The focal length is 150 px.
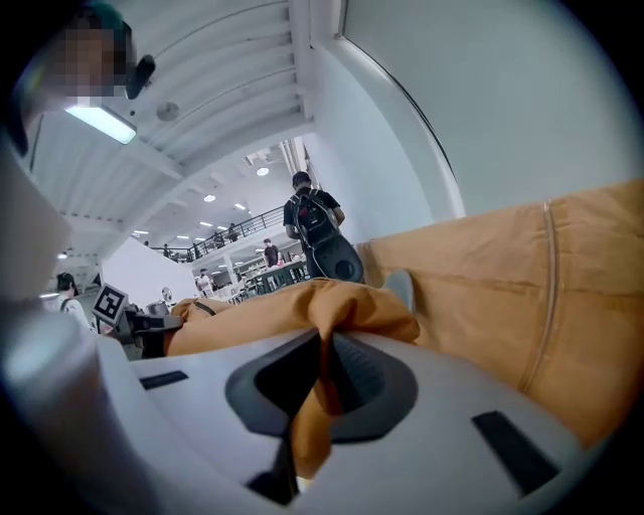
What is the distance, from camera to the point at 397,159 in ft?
2.06

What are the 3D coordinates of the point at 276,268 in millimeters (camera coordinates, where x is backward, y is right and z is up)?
(-2320, -738, -221)

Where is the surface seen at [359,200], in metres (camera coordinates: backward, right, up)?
(-1.320, 0.334, 0.488)

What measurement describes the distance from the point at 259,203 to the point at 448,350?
6.67m

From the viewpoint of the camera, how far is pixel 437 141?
55.3 cm

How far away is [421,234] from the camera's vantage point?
2.133 feet

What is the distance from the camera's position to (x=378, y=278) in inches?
52.33

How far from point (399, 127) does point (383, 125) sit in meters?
0.08

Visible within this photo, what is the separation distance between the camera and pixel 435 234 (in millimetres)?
556

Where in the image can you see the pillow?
(292, 313)

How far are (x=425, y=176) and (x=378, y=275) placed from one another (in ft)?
3.06

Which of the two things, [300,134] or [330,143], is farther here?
[300,134]

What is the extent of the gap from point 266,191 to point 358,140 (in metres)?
5.76

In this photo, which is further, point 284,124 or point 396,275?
point 284,124

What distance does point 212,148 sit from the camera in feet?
4.99

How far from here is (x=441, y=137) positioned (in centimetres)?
51.7

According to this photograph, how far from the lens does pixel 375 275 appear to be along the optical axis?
54.72 inches

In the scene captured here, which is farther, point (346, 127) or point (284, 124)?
point (284, 124)
